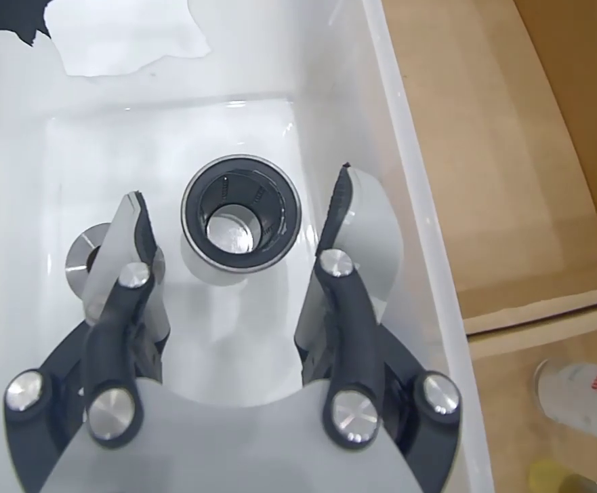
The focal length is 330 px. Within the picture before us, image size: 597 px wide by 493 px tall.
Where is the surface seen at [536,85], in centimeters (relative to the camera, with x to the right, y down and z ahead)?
(19.3, -12.8, 26.5)

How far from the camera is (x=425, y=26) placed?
249 mm

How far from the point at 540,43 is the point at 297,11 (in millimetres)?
242

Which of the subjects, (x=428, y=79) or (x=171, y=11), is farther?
(x=428, y=79)

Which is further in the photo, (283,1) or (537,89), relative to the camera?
(537,89)

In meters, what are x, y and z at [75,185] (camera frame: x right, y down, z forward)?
(-0.143, -0.037, 0.184)

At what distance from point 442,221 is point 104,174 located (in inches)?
8.93

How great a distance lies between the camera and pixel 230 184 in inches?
5.86

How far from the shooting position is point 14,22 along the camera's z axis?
109mm

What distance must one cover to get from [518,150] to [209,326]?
25.5 cm

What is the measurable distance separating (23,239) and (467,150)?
11.93 inches

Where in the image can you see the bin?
(395, 70)

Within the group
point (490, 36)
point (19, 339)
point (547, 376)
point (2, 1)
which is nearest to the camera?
point (2, 1)

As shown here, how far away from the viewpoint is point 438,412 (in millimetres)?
76

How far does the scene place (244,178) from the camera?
14.2cm

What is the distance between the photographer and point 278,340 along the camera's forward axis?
0.20 m

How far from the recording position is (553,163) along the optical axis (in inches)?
10.17

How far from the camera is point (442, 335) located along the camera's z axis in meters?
0.12
